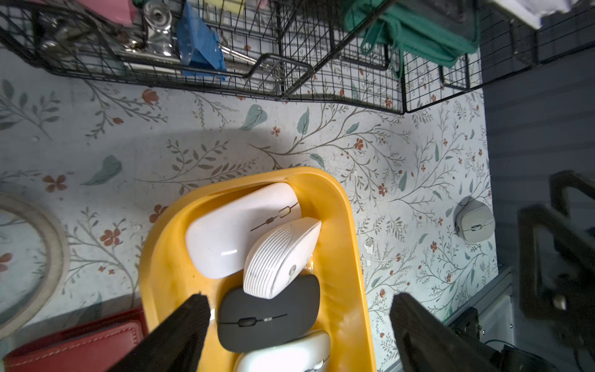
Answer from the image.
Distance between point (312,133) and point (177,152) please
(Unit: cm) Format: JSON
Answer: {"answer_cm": 14.4}
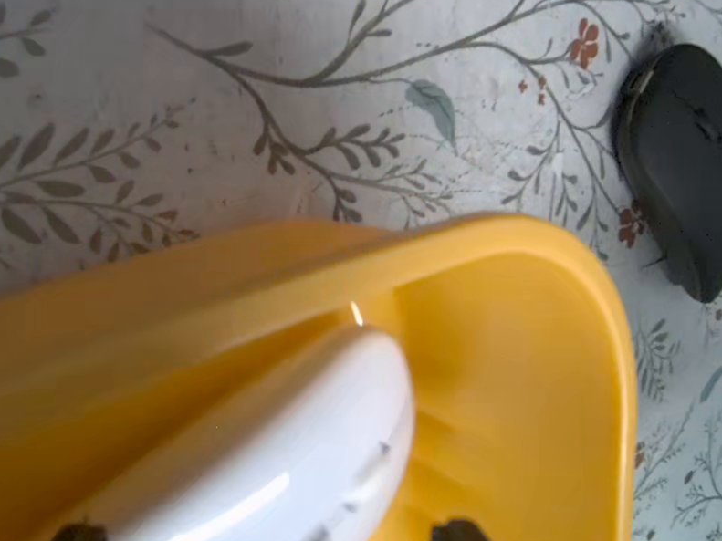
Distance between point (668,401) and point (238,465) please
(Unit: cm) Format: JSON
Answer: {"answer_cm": 25.7}
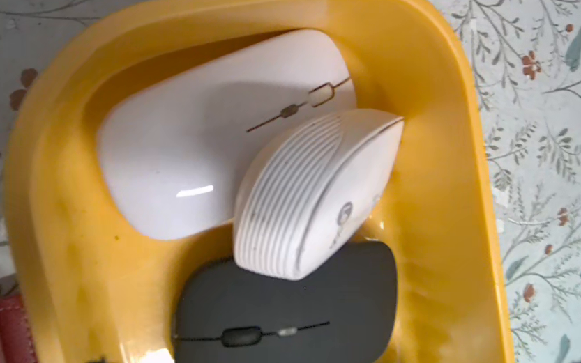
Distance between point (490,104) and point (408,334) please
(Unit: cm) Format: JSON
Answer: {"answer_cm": 13.5}
